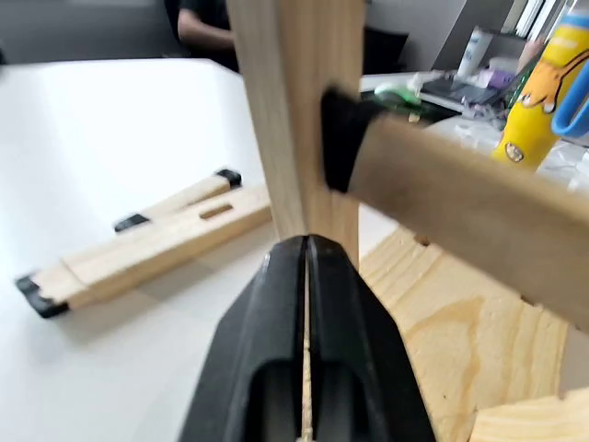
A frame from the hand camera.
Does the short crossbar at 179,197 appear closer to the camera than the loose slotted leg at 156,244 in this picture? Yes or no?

No.

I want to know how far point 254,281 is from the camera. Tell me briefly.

The depth of point 254,281 is 7.5 centimeters.

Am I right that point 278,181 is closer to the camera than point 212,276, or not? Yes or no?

Yes.

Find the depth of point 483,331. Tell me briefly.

The camera is separated from point 483,331 by 19.6 centimeters.

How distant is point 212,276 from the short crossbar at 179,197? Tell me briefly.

Straight-line distance, the short crossbar at 179,197 to point 212,276: 9.6 centimeters.

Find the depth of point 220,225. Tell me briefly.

From the viewpoint of this photo, point 220,225 is 22.4 centimeters away.

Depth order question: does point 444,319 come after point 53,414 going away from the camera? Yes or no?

Yes.

